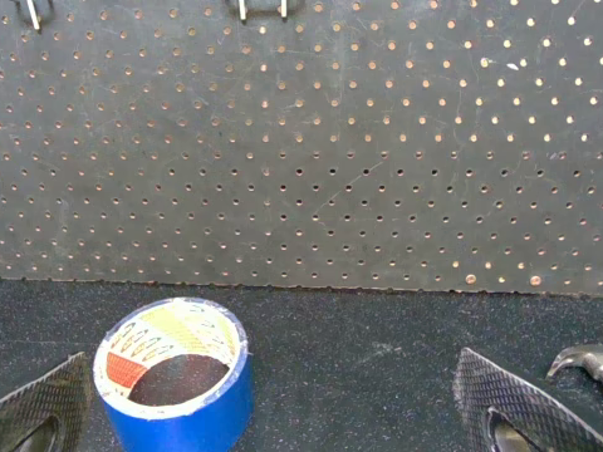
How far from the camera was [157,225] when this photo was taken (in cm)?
34.3

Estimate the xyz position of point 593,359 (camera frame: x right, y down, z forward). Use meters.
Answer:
(0.189, 0.087, 0.279)

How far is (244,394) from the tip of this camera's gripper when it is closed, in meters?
0.159

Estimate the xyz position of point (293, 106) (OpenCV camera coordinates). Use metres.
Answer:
(-0.007, -0.088, 0.303)

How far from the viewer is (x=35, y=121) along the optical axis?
0.315 metres

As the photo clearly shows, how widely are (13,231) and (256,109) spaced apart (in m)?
0.249

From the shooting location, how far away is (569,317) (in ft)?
1.082

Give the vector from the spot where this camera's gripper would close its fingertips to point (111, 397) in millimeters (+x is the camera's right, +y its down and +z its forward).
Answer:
(-94, 59, 109)

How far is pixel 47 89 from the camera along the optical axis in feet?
1.002

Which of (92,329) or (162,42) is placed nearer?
(162,42)

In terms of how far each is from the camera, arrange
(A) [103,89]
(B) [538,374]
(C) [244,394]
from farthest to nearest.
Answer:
(A) [103,89]
(B) [538,374]
(C) [244,394]

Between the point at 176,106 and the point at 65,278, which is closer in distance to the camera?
the point at 176,106

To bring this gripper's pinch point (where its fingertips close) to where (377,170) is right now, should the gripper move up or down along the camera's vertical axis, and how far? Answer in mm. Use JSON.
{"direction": "up", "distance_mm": 74}

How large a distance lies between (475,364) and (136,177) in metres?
0.301

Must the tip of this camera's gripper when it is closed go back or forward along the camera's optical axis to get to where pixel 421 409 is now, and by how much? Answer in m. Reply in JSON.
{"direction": "forward", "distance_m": 0.160}

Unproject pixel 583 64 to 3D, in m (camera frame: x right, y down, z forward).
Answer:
(0.187, -0.108, 0.288)

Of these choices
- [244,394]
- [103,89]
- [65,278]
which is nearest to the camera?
[244,394]

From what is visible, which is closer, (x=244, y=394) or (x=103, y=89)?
(x=244, y=394)

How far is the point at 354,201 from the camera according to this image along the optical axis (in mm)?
327

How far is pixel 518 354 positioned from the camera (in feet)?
0.977

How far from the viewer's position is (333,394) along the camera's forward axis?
0.876 ft

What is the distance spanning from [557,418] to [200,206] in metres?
0.297

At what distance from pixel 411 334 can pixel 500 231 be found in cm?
10.8

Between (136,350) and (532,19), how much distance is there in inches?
13.23

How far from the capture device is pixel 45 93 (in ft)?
1.006

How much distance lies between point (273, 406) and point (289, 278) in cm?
11.9

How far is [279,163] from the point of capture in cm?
31.9
